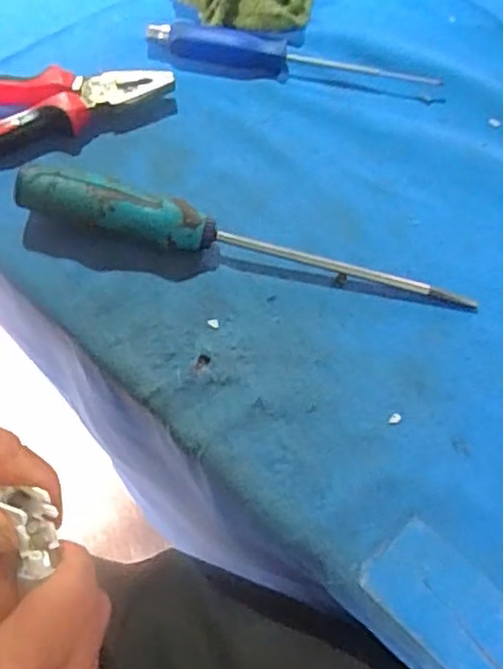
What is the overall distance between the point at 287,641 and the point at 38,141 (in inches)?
11.96

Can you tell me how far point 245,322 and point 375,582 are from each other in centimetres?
13.9

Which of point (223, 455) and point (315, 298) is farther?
point (315, 298)

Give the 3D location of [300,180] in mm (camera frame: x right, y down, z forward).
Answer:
(29, -93, 401)

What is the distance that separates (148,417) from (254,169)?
0.17 metres

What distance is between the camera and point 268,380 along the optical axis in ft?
1.10

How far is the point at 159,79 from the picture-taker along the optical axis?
0.40 m

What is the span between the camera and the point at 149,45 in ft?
1.42

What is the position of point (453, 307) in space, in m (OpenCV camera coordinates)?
(0.108, -0.015, 0.363)

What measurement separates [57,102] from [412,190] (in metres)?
0.22

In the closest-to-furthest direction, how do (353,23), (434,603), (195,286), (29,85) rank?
(434,603) → (195,286) → (29,85) → (353,23)

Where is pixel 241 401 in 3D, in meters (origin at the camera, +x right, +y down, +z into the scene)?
(-0.005, 0.033, 0.328)

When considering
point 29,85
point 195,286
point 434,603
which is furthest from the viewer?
point 29,85

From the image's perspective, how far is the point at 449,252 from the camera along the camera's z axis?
0.38 m

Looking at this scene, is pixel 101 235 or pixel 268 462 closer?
pixel 268 462

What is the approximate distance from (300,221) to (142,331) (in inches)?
4.62

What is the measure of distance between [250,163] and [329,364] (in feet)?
0.47

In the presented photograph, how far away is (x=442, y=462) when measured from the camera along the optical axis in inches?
12.73

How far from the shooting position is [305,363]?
342 millimetres

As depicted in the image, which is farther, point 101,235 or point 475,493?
point 101,235

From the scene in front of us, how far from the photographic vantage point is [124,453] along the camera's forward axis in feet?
1.35

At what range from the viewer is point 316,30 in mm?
456

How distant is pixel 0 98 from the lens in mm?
397
